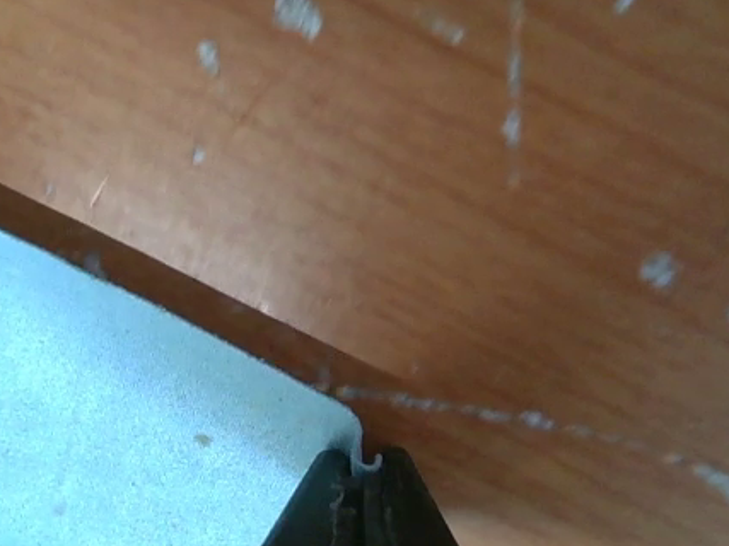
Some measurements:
Operator: Let me check the distance from the spot at pixel (166, 267) to the spot at pixel (188, 400). Give it in inches.
Robot: 0.8
Operator: dist the spot at pixel (98, 441) to the spot at pixel (371, 193) in inches?
Robot: 2.3
Operator: Depth estimate for the spot at pixel (166, 267), please. Give it in inches.
Robot: 3.6
Operator: What distance is the spot at pixel (313, 497) from the camera at in inches?
Robot: 3.0
Operator: Taking the spot at pixel (371, 193) as the reference, how far behind it is the spot at pixel (98, 441) in depth in inches?
Robot: 0.8
Operator: The spot at pixel (188, 400): more than 6.7 inches from the lens or not?
Robot: no
Operator: For this image, determine the depth of the spot at pixel (180, 43). Give it in inches.
Robot: 3.1
Operator: Depth to the spot at pixel (726, 159), please. Give it in inches.
Robot: 2.9
